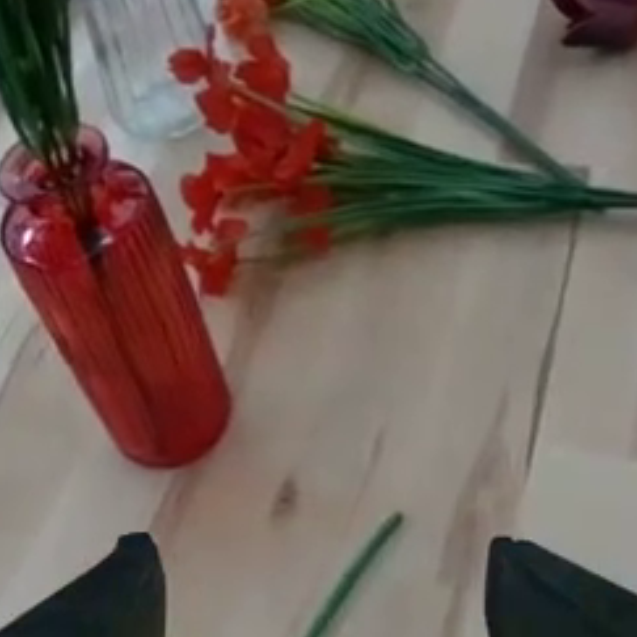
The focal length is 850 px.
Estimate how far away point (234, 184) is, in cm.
38.6
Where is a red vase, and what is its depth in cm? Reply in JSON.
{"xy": [100, 273], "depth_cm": 26.9}
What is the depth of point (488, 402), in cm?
32.7
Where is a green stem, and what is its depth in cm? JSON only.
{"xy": [357, 570], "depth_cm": 29.7}
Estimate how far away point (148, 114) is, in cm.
45.4
